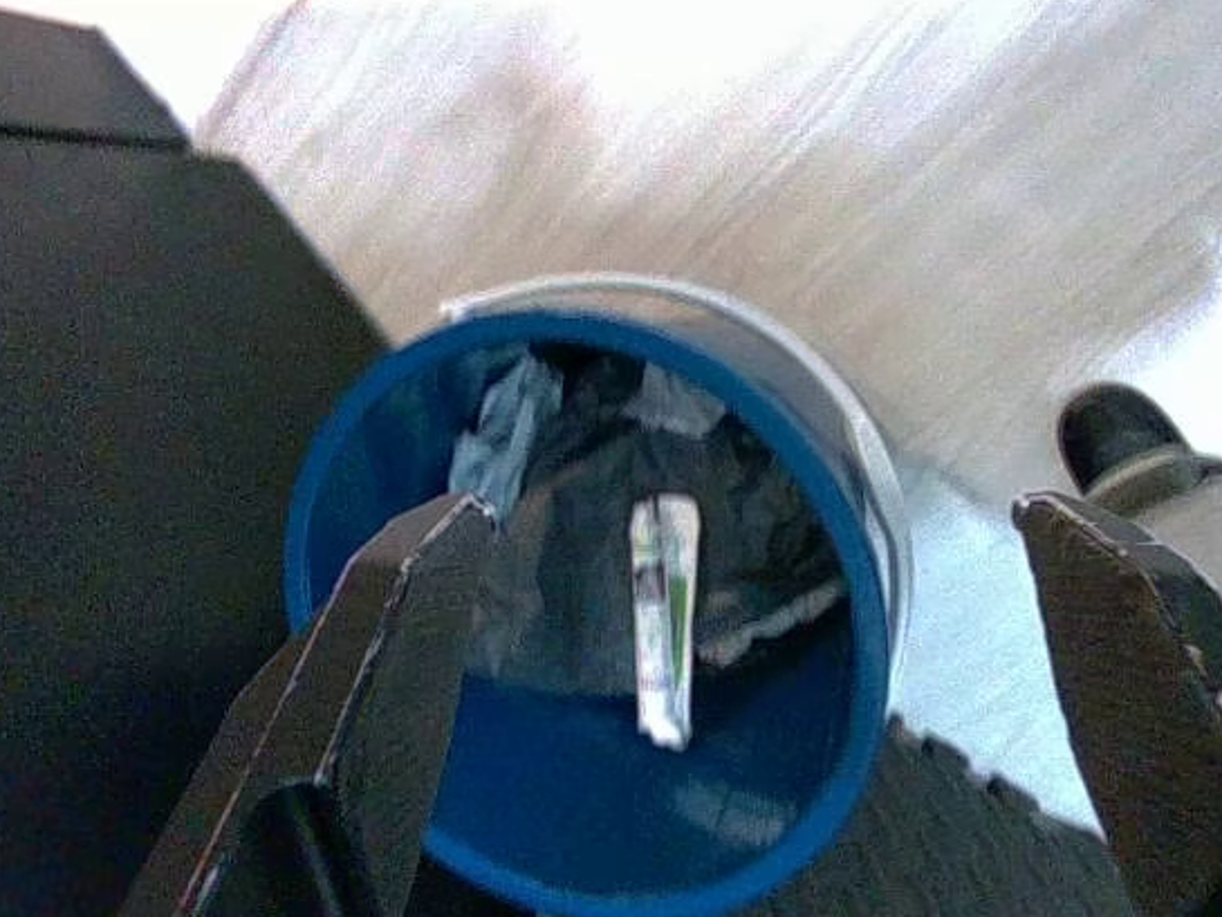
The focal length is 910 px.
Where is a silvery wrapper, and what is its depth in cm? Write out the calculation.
Location: (662, 615)
Endpoints: (654, 742), (667, 491)
Apparent span = √((667 − 654)² + (742 − 491)²) = 251 px
Physical span ≈ 14.8 cm
Distance = focal length × physical span / apparent span = 910 × 14.8 / 251 = 53.7 cm
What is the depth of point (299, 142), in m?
0.784
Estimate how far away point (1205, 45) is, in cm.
54.5
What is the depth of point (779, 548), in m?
0.568
